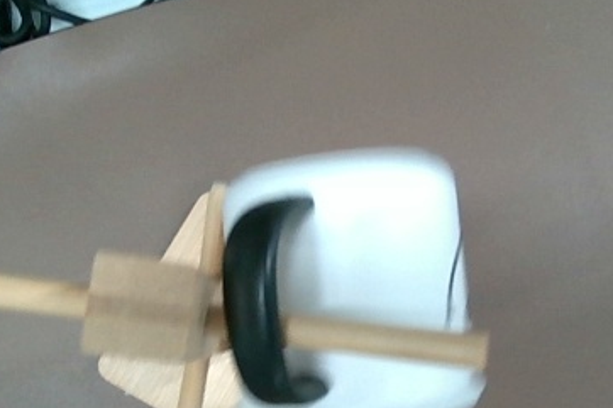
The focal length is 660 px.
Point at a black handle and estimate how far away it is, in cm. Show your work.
Position in the image: (251, 312)
Edges: (264, 204), (279, 403)
Size in the image = √((279 − 264)² + (403 − 204)²) = 200 px
Real size ≈ 5.4 cm
Distance from the camera = focal length × real size / size in the image = 660 × 5.4 / 200 = 17.8 cm
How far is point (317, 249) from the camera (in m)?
0.20
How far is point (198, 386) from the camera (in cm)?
27.1
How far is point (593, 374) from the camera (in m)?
0.52
